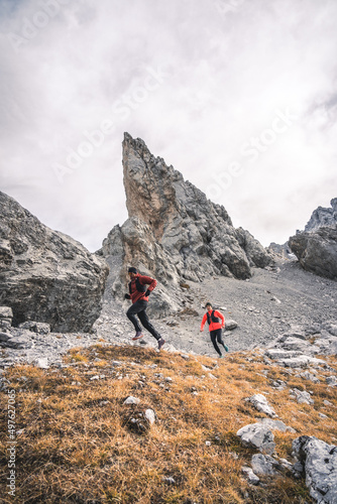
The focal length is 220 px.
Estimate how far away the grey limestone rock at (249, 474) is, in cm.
355.9
